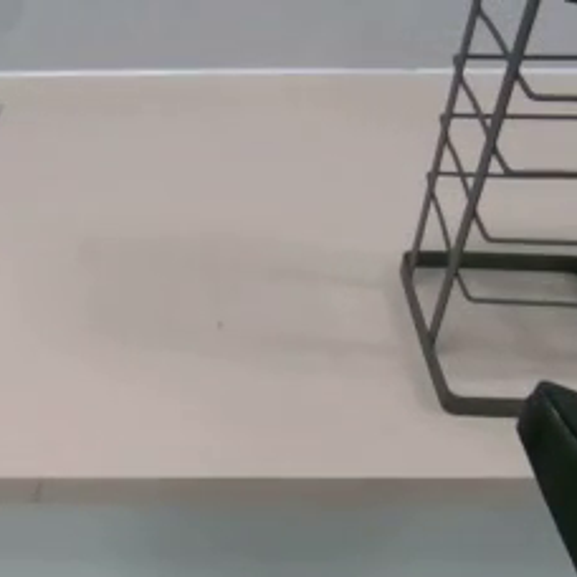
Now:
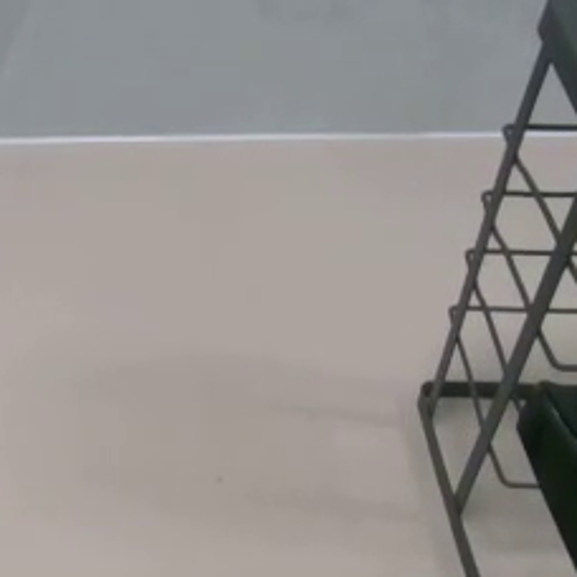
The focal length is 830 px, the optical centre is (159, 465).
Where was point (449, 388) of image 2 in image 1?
[424, 257]
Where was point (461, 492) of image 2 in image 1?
[433, 328]
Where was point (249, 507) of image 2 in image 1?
[244, 344]
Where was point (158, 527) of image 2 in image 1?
[162, 357]
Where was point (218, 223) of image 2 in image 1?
[220, 139]
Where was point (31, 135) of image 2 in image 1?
[46, 71]
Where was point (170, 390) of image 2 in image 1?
[174, 260]
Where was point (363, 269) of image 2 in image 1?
[353, 174]
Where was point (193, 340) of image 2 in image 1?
[196, 224]
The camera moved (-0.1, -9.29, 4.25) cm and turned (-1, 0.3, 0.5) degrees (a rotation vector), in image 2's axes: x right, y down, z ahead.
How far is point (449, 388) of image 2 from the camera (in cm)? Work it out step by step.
Match in image 1: (424, 257)
Lens distortion: small
With the camera's turn undone = (424, 257) rotated by (1, -0.3, -0.5) degrees = (419, 240)
Disparity in y = 240 - 388 = -148 px
Pixels from centre = 240 - 465 = -225 px
Depth = (focal length × move down - pixels from centre × move ahead) / disparity = (830 × (-9.29) - (-225) × 4.25) / (-148) = (-7710.7 - (-956.25)) / (-148) = -6754.45 / (-148) = 45.6 cm
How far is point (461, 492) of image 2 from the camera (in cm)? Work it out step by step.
Match in image 1: (433, 328)
Lens distortion: small
With the camera's turn undone = (433, 328) rotated by (1, -0.3, -0.5) degrees = (428, 311)
Disparity in y = 311 - 492 = -181 px
Pixels from centre = 311 - 465 = -154 px
Depth = (focal length × move down - pixels from centre × move ahead) / disparity = (830 × (-9.29) - (-154) × 4.25) / (-181) = (-7710.7 - (-654.5)) / (-181) = -7056.2 / (-181) = 39.0 cm
